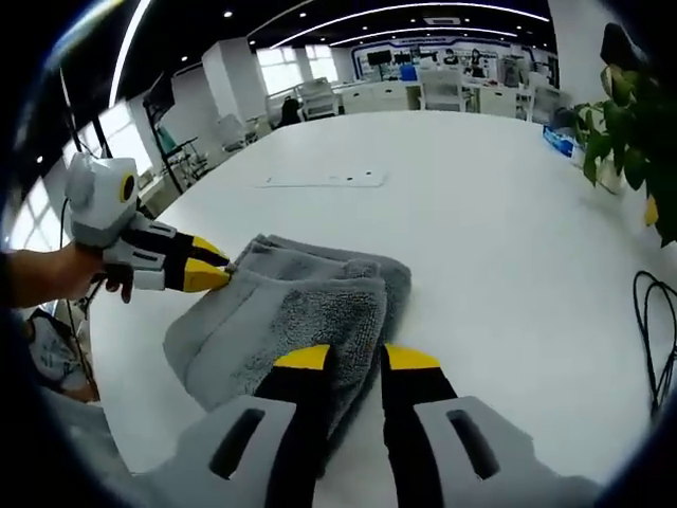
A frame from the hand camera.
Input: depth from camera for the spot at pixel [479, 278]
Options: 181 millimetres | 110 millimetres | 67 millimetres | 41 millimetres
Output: 181 millimetres
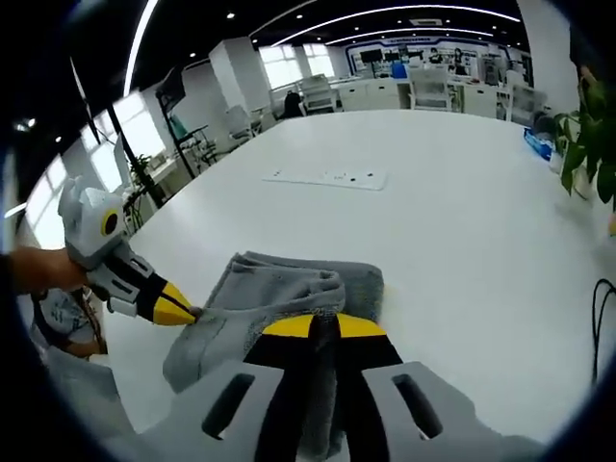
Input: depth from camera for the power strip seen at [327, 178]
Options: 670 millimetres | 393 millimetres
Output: 393 millimetres
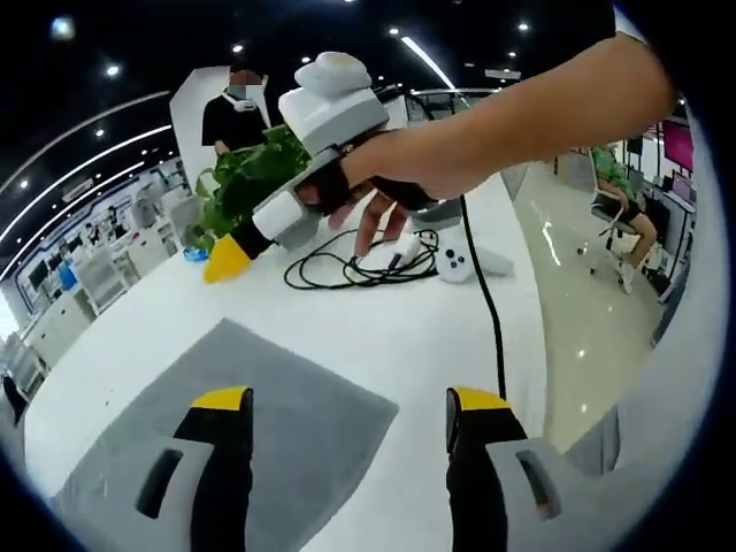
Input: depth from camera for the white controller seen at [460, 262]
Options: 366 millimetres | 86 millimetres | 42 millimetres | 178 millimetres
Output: 366 millimetres
